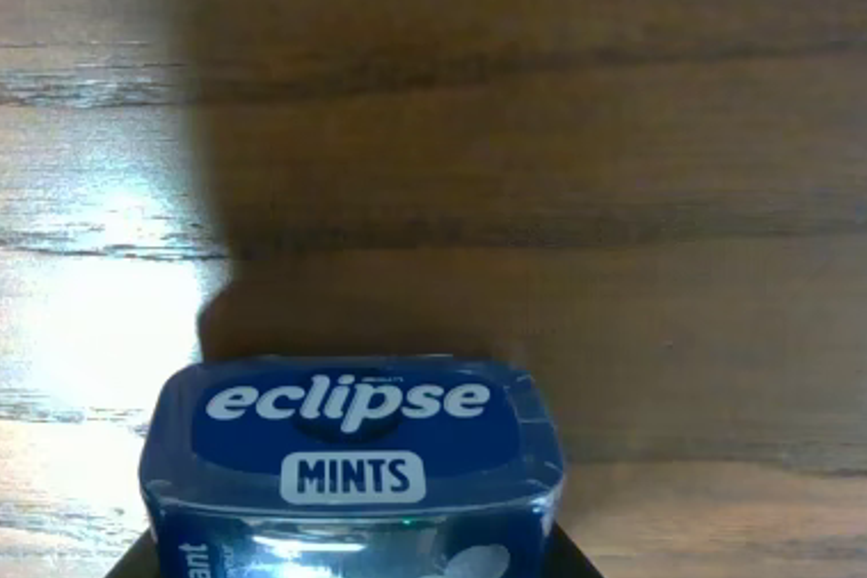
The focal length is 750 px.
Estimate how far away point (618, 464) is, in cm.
9.1
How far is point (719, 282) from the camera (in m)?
0.077
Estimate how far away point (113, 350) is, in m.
0.086
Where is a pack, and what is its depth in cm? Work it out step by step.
Position in the image: (351, 476)
Edges: (154, 536), (545, 536)
Span in the image = 545 - 154 = 391 px
True span ≈ 3.6 cm
Depth = focal length · true span / span in the image = 750 · 3.6 / 391 = 6.9 cm
